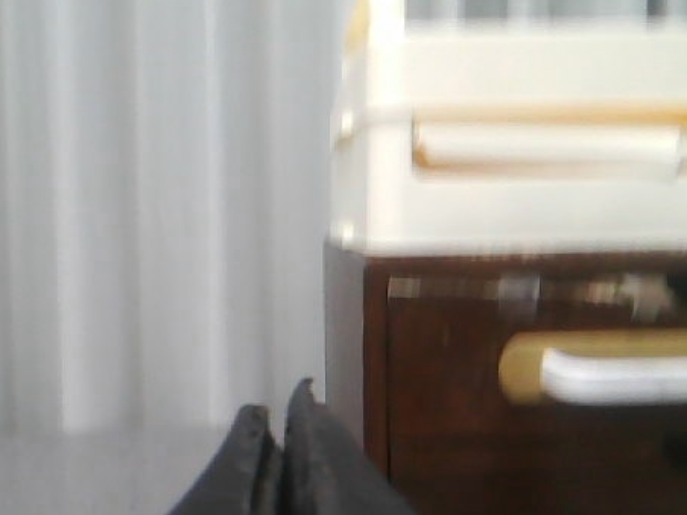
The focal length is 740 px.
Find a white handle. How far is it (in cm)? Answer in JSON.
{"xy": [573, 379], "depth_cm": 35.1}
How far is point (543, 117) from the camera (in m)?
0.375
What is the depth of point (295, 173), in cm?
80.4
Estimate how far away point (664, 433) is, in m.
0.382
